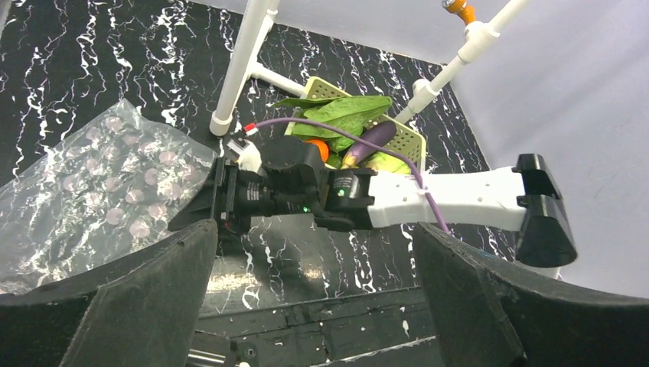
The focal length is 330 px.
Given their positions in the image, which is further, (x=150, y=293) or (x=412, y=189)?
(x=412, y=189)

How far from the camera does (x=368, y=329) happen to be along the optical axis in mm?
570

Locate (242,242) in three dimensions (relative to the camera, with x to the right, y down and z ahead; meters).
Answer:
(-0.125, 0.093, 0.550)

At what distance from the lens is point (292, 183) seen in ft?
1.344

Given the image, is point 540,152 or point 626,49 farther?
point 540,152

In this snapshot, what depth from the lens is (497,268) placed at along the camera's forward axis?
88mm

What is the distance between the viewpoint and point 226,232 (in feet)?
1.622

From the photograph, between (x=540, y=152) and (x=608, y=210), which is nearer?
(x=608, y=210)

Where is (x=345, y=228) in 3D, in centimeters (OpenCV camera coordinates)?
(3.5, 5.5, 43.4)

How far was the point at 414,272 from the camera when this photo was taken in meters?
0.666

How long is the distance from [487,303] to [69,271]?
517 millimetres

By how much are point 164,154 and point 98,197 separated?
124mm

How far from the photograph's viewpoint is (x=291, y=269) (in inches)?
22.13

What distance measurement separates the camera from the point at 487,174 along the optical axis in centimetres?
38.9

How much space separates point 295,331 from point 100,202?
35.4 centimetres

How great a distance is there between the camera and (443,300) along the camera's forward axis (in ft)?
0.372

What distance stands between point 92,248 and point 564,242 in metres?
0.592

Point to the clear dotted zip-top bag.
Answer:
(99, 184)
